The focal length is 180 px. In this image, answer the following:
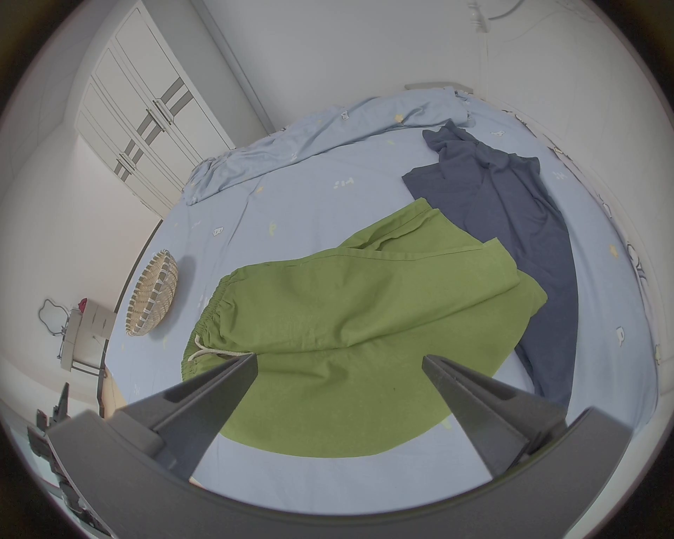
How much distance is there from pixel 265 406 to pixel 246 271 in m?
0.244

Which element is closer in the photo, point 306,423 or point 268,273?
point 306,423

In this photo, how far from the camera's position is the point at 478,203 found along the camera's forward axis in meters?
0.257

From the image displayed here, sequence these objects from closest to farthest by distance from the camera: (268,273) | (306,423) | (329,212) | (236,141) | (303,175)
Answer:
(306,423), (268,273), (329,212), (303,175), (236,141)

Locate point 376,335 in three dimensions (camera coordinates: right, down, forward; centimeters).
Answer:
(4.8, 8.0, 21.0)

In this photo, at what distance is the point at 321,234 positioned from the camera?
1.134 ft

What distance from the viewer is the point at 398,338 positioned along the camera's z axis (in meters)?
0.203

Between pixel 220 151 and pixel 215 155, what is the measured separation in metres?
0.059

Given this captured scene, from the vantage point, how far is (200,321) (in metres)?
0.284

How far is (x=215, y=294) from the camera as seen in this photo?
1.067 feet

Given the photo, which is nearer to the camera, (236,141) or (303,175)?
(303,175)

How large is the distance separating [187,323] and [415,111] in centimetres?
89.5

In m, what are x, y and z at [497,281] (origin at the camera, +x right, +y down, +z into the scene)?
(0.193, 0.014, 0.175)

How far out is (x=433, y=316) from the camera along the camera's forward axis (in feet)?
0.650

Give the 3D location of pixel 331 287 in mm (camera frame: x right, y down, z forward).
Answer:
(-7, 24, 250)

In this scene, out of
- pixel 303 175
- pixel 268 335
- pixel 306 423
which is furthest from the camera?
pixel 303 175

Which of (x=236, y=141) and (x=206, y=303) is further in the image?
(x=236, y=141)

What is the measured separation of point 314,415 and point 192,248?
614 mm

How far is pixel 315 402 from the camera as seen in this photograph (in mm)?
189

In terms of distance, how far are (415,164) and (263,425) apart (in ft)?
1.836

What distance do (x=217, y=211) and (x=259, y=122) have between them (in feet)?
3.906

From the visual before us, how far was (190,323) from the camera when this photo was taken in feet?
1.118

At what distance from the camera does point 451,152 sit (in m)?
0.324
